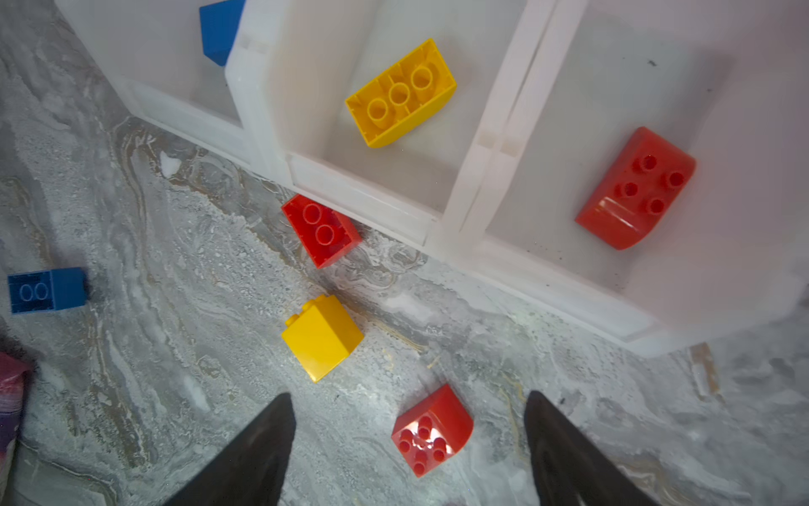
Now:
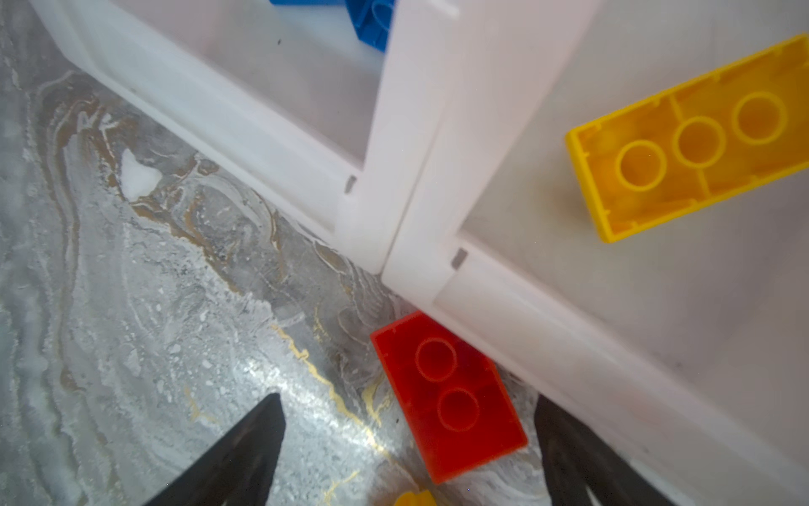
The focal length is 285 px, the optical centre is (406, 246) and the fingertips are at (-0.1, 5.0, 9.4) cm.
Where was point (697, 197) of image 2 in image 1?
[401, 117]
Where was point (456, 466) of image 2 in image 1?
[326, 258]
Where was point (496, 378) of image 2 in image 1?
[339, 218]
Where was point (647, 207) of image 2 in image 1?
[383, 127]
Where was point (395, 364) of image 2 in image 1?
[294, 219]
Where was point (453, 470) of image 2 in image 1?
[325, 261]
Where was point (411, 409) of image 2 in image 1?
[304, 237]
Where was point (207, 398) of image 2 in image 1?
[220, 272]
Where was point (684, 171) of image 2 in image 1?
[395, 108]
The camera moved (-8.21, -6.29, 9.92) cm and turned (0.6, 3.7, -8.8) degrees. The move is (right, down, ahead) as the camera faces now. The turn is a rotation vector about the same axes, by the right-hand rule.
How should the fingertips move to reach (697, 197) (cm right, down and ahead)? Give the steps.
In image 1: (401, 117)
Lens distortion: small
Corrected for the turn = (401, 117) rotated by (-0.6, -3.7, 8.8) degrees = (402, 120)
Shift in x = 402 - 697 = -295 px
Pixels from centre = 402 - 406 = -4 px
Depth = (focal length * move right - pixels from centre * move ahead) / shift = (285 * (-8.21) - (-4) * 9.92) / (-295) = (-2339.85 - (-39.68)) / (-295) = -2300.17 / (-295) = 7.8 cm
Right of the camera = (x - centre x) * depth / focal length = (697 - 406) * 7.8 / 285 = 8.0 cm
Down from the camera = (y - centre y) * depth / focal length = (197 - 246) * 7.8 / 285 = -1.3 cm
Offset = (right, down, depth) - fingertips = (8.0, -1.3, 7.8) - (-0.1, 5.0, 9.4) = (8.1, -6.3, -1.6) cm
Would closing now pinch that exact spot? no
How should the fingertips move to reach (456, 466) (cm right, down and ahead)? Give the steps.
In image 1: (326, 258)
Lens distortion: small
Corrected for the turn = (326, 258) rotated by (-0.6, -3.7, 8.8) degrees = (305, 247)
Shift in y = 247 - 466 = -219 px
Pixels from centre = 247 - 246 = 1 px
Depth = (focal length * move down - pixels from centre * move ahead) / shift = (285 * (-6.29) - 1 * 9.92) / (-219) = (-1792.65 - 9.92) / (-219) = -1802.57 / (-219) = 8.2 cm
Right of the camera: about 1.4 cm
Down from the camera: about 6.0 cm
Offset = (right, down, depth) - fingertips = (1.4, 6.0, 8.2) - (-0.1, 5.0, 9.4) = (1.5, 1.0, -1.2) cm
Would closing now pinch that exact spot? yes
